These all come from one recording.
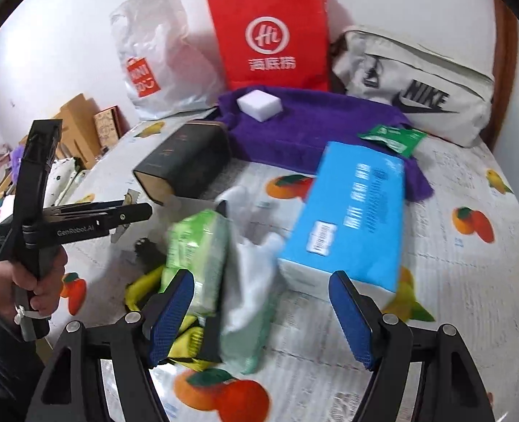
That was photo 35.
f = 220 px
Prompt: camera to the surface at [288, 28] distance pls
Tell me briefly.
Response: Maybe 32.0 cm.

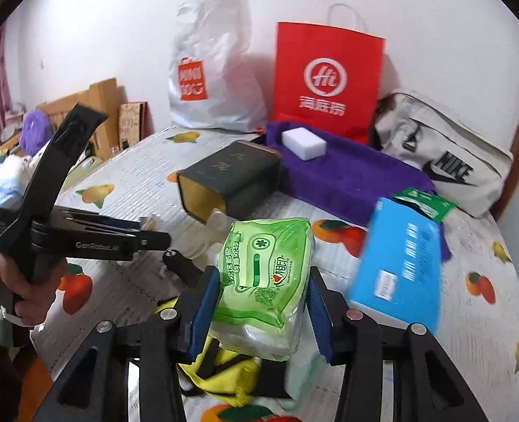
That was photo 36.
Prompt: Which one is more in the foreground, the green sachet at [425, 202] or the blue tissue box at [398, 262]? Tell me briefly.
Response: The blue tissue box is closest.

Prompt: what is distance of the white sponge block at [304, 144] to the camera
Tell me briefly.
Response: Close to 38.8 cm.

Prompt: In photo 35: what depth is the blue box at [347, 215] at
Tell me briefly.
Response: The camera is 16.3 cm from the blue box at [347, 215].

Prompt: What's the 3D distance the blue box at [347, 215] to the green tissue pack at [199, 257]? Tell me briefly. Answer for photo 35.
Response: Looks like 11.4 cm.

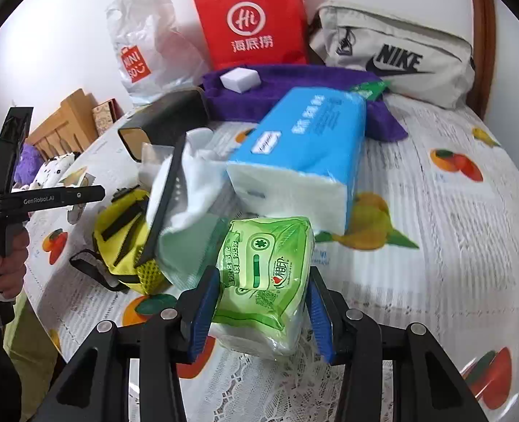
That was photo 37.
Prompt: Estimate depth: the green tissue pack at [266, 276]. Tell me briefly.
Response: Somewhere near 10.9 cm.

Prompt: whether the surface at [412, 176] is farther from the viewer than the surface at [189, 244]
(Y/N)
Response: Y

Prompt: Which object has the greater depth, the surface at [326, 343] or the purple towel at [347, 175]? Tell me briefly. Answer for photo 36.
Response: The purple towel at [347, 175] is further.

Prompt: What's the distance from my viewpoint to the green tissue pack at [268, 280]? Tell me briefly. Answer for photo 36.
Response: 11.1 cm, roughly.

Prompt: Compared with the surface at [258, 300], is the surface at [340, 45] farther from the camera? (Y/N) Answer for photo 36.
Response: Y

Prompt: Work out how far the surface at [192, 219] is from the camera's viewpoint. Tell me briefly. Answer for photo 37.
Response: Somewhere near 14.8 cm.

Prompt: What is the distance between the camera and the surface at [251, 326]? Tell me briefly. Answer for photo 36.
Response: 9.7 cm from the camera.

